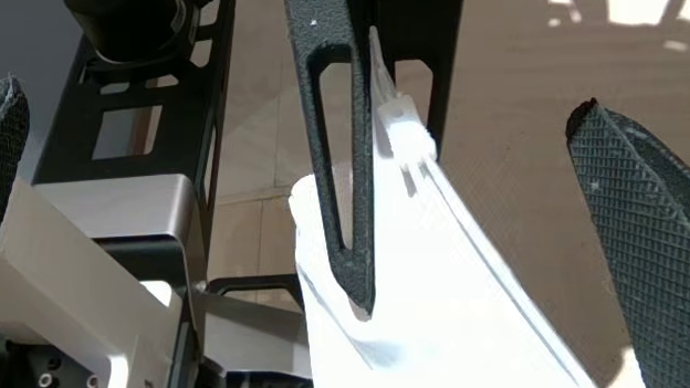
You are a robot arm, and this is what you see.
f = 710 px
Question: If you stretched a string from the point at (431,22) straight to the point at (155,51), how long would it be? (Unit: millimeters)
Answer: 483 mm

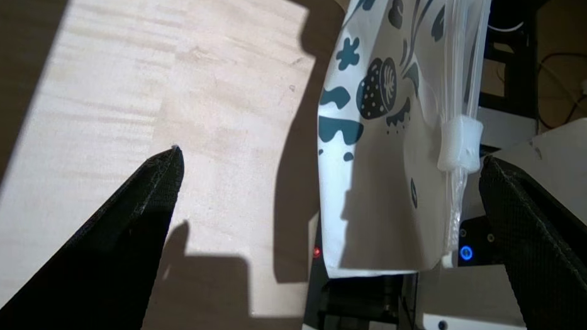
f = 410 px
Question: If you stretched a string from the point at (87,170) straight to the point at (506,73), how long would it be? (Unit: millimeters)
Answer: 521 mm

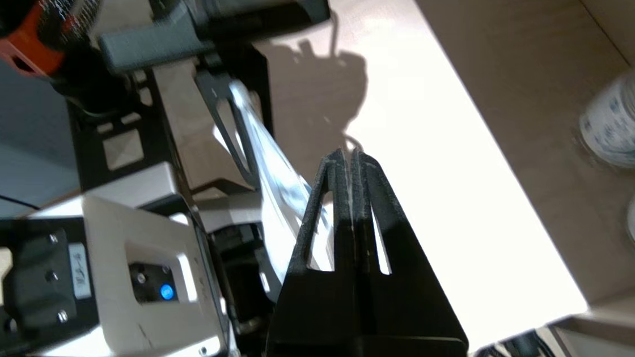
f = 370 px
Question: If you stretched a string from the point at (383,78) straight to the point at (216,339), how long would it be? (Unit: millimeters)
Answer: 379 mm

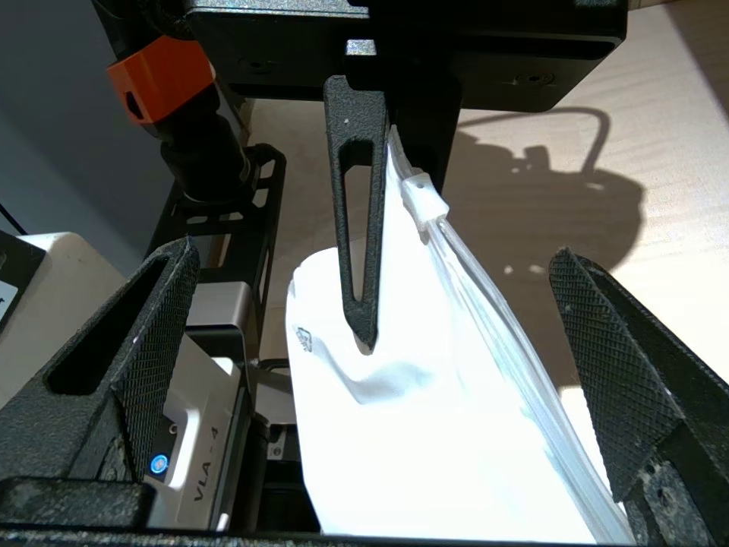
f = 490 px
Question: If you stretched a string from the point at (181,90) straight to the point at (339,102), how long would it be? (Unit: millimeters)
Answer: 392 mm

